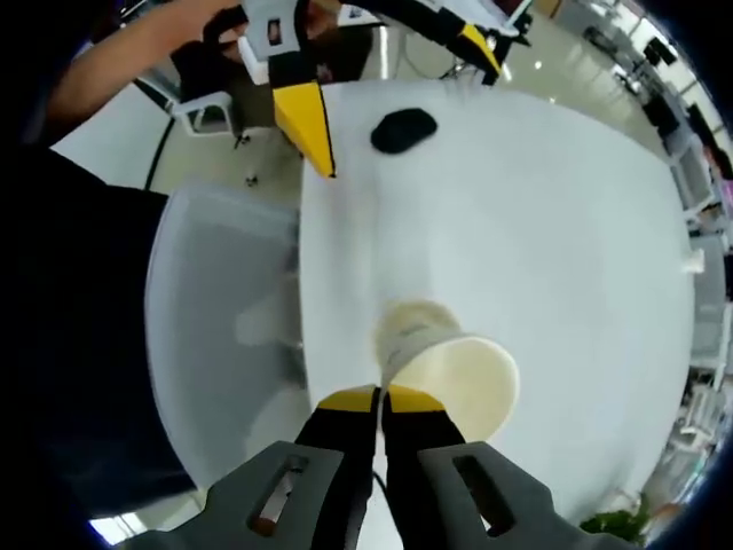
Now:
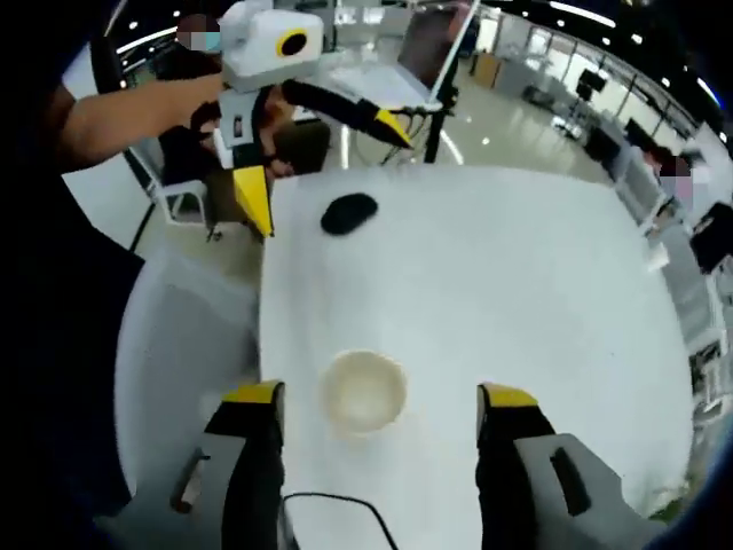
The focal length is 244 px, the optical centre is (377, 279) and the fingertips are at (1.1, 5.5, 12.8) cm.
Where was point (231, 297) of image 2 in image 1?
[268, 221]
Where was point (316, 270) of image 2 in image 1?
[365, 193]
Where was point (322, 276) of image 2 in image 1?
[372, 200]
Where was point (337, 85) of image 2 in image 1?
out of view
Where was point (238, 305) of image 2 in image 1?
[276, 227]
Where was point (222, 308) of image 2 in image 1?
[258, 232]
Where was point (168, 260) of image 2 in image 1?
[195, 197]
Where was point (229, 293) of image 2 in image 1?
[266, 218]
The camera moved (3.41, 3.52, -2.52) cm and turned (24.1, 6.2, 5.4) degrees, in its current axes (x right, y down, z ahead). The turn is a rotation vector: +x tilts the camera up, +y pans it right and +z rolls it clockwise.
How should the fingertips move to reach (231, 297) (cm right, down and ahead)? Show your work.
In image 1: (268, 221)
Lens distortion: too large to triangulate
Depth by eye ≈ 28.5 cm
Right of the camera ≈ -19.7 cm
Down from the camera ≈ 2.5 cm
From the fingertips = (right, down, depth) - fingertips = (-19.7, 2.5, 28.5) - (1.1, 5.5, 12.8) = (-20.8, -3.0, 15.7) cm
Would closing now pinch that exact spot? no
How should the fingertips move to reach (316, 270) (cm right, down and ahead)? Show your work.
In image 1: (365, 193)
Lens distortion: too large to triangulate
Depth by eye ≈ 34.7 cm
Right of the camera ≈ -8.9 cm
Down from the camera ≈ -1.2 cm
From the fingertips = (right, down, depth) - fingertips = (-8.9, -1.2, 34.7) - (1.1, 5.5, 12.8) = (-10.0, -6.7, 21.9) cm
Would closing now pinch that exact spot? no
